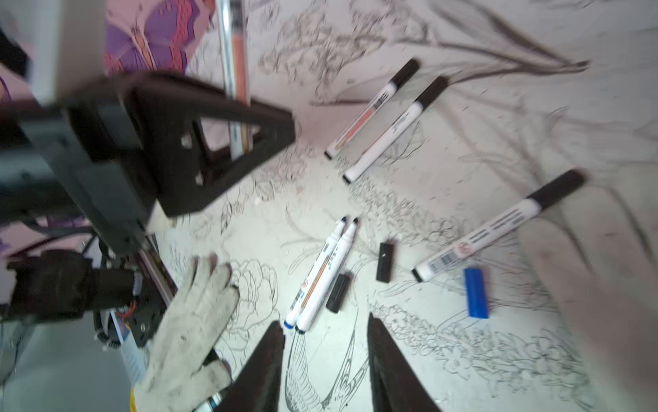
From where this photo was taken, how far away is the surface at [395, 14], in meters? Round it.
Approx. 0.29m
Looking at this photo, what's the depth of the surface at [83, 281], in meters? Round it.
Approx. 0.33m
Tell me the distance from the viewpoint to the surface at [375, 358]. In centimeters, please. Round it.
Approx. 9cm
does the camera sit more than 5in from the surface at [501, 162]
Yes
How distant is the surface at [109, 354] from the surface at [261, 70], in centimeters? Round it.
Approx. 52cm
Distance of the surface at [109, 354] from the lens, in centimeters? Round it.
Approx. 39cm
